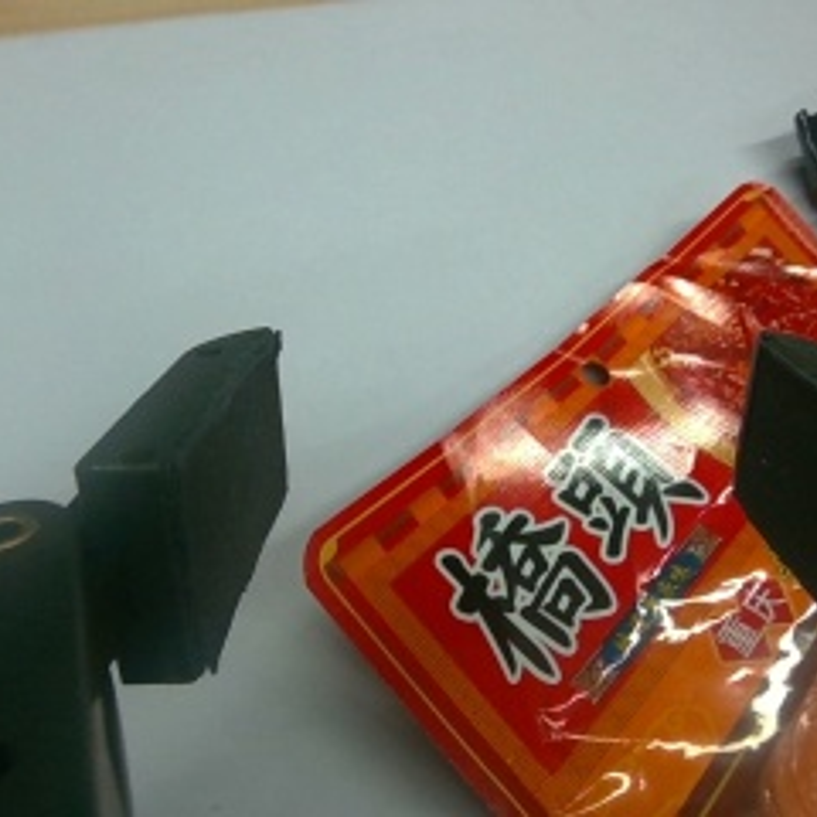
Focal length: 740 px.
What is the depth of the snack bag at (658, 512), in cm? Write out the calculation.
True size ≈ 9.1 cm
Edge pixels: (536, 366), (806, 690)
Apparent size = √((806 - 536)² + (690 - 366)²) = 422 px
Distance = focal length · true size / apparent size = 740 · 9.1 / 422 = 16.0 cm
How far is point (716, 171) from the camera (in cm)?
26.1
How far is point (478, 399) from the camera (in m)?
0.187
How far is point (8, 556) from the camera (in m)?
0.068
